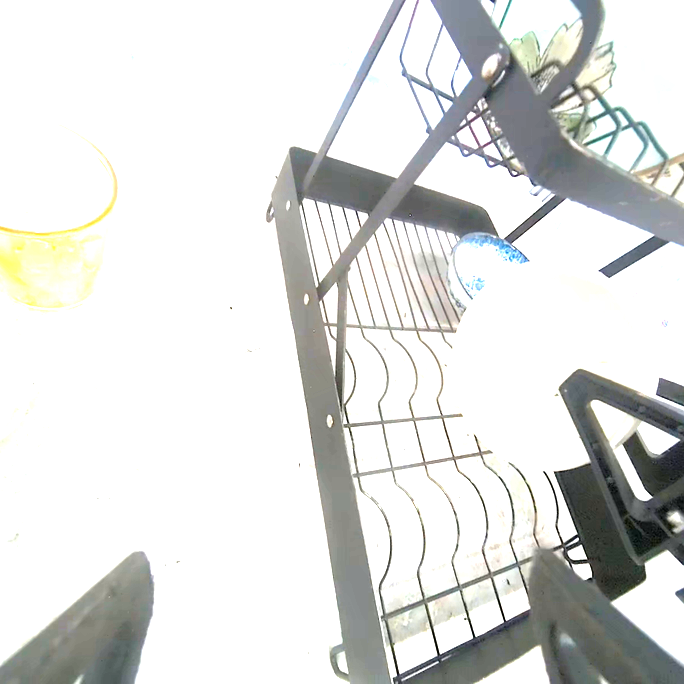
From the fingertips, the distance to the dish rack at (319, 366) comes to 195 millimeters.
